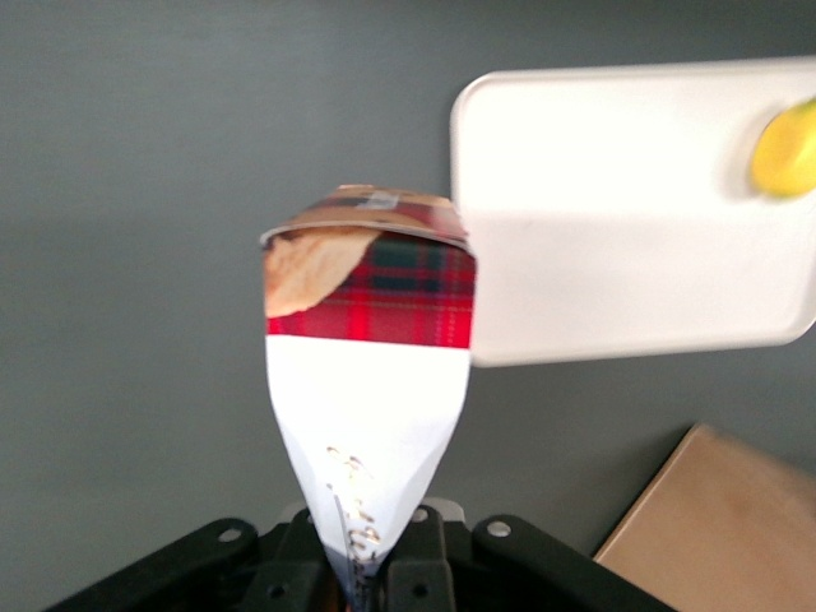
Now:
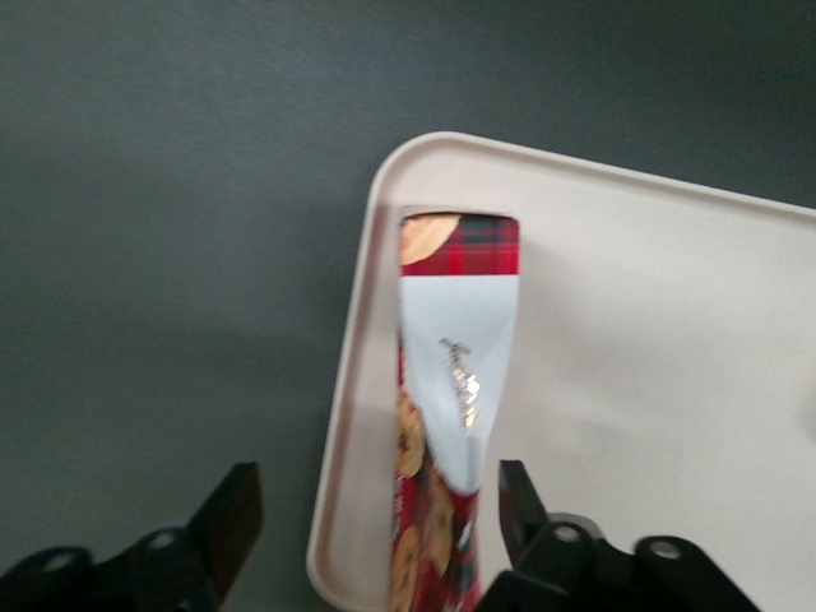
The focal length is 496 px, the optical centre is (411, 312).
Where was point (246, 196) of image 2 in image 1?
[386, 136]
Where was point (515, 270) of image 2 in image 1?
moved
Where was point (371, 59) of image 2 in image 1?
[440, 38]
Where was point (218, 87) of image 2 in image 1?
[359, 77]
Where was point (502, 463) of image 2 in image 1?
on the gripper
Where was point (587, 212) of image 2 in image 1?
[575, 93]
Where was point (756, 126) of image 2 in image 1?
[659, 18]
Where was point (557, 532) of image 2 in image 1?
on the gripper
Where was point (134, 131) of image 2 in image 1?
[317, 115]
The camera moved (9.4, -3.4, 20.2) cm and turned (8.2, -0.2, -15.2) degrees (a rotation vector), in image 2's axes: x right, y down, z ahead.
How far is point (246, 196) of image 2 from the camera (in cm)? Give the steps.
Same point in image 1: (386, 136)
Lens distortion: small
With the camera's turn undone = (386, 136) rotated by (-8.2, 0.2, 15.2) degrees = (425, 212)
Disparity in x = 425 − 246 = 179 px
Pixels from centre = 425 − 411 = 14 px
Depth = (focal length × move right − pixels from centre × move ahead) / disparity = (496 × 9.4 − 14 × 20.2) / 179 = (4662.4 − 282.8) / 179 = 4379.6 / 179 = 24.5 cm
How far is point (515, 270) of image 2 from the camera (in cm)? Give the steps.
Same point in image 1: it moved, so can't triangulate
Estimated depth ≈ 15.8 cm
